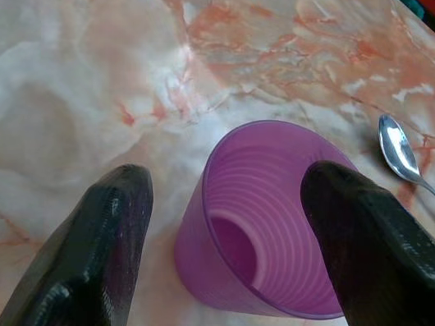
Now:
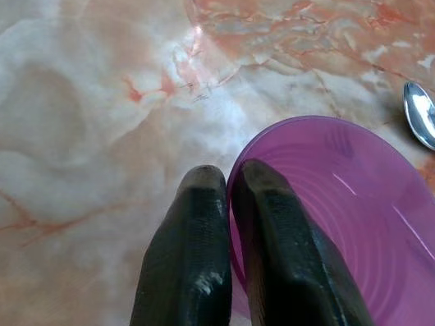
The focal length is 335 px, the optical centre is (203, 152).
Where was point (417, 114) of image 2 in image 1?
[390, 145]
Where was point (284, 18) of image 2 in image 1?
[270, 50]
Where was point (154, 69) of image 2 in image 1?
[147, 94]
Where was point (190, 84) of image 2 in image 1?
[181, 110]
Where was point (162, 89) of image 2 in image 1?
[154, 113]
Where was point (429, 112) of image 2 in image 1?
[402, 143]
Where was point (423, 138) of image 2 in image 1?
[395, 167]
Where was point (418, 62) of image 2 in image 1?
[393, 96]
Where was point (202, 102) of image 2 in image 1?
[191, 127]
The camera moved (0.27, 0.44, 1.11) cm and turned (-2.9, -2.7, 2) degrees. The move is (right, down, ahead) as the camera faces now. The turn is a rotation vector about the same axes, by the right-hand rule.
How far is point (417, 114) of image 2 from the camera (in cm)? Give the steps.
In image 1: (390, 145)
Lens distortion: small
Without the rotation = (390, 145) rotated by (2.9, 2.7, -2) degrees = (411, 121)
Parallax in y = 121 - 114 = 7 px, too small to triangulate
Depth by eye ≈ 25.9 cm
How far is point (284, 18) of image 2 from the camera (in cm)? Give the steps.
In image 1: (270, 50)
Lens distortion: small
Without the rotation = (270, 50) rotated by (2.9, 2.7, -2) degrees = (284, 27)
Parallax in y = 27 - 18 = 9 px, too small to triangulate
Depth by eye ≈ 29.5 cm
